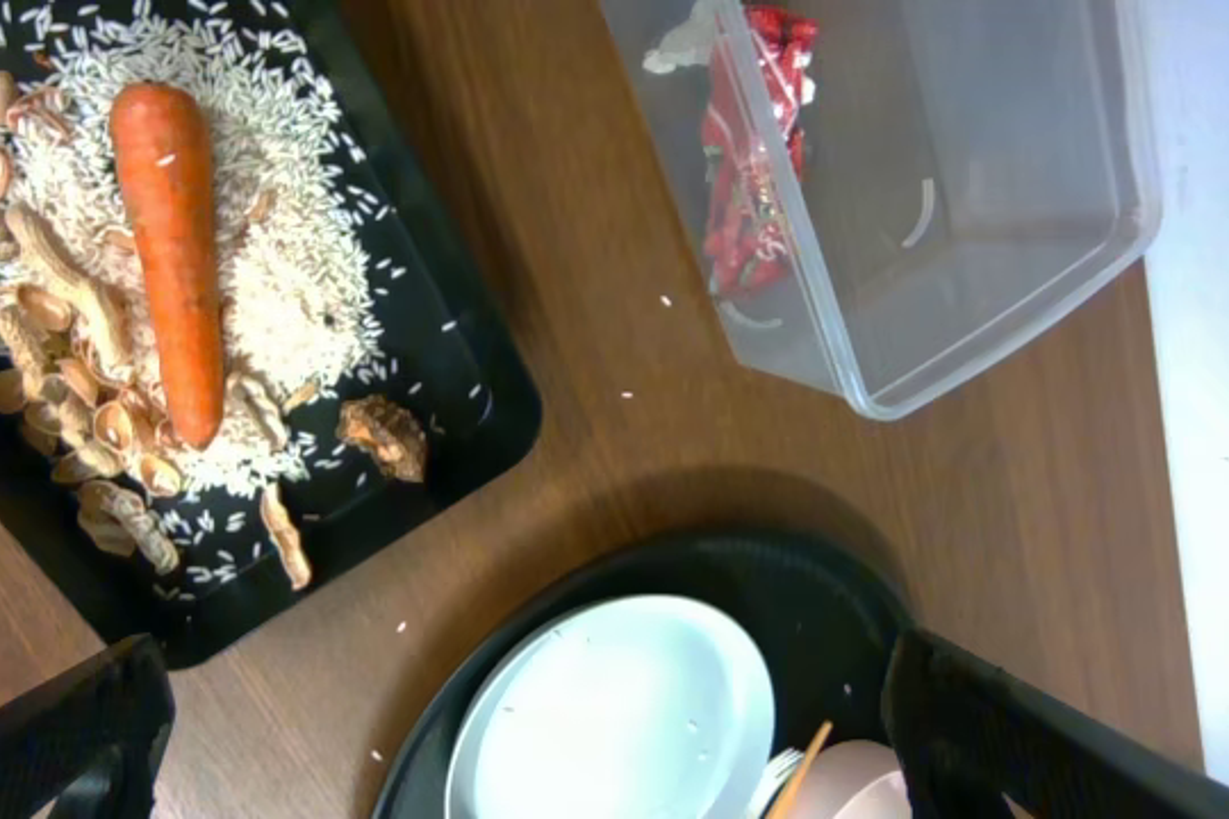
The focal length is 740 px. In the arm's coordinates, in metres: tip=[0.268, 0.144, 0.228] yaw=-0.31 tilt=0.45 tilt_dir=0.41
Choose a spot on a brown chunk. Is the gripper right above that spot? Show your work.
Brown chunk: pixel (378, 431)
Where the gripper would land: (340, 402)
Error right in the picture ≈ 0.014 m
Error up in the picture ≈ -0.010 m
Picture right, in the arm's axes = (cos(yaw), sin(yaw)) = (cos(-0.31), sin(-0.31)) = (0.952, -0.305)
Picture up, in the arm's axes = (-sin(yaw), cos(yaw)) = (0.305, 0.952)
Move = error right × picture right + error up × picture up = 0.014 × (0.952, -0.305) + (-0.010) × (0.305, 0.952) = (0.010, -0.014) m
New position = tip + move = (0.268, 0.144) + (0.010, -0.014) = (0.278, 0.130) m
Length of the move = √(0.010² + (-0.014)²) = 0.017 m
Lined up (within 0.02 m)? 0.017 < 0.02, so yes
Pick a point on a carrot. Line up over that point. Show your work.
Carrot: pixel (155, 121)
Where the gripper would land: (340, 402)
Error right in the picture ≈ -0.060 m
Error up in the picture ≈ 0.103 m
Picture right, in the arm's axes = (cos(yaw), sin(yaw)) = (cos(-0.31), sin(-0.31)) = (0.952, -0.305)
Picture up, in the arm's axes = (-sin(yaw), cos(yaw)) = (0.305, 0.952)
Move = error right × picture right + error up × picture up = -0.060 × (0.952, -0.305) + 0.103 × (0.305, 0.952) = (-0.026, 0.116) m
New position = tip + move = (0.268, 0.144) + (-0.026, 0.116) = (0.242, 0.260) m
Length of the move = √((-0.026)² + 0.116²) = 0.119 m
Lined up already (within 0.02 m)? 0.119 ≥ 0.02, so no
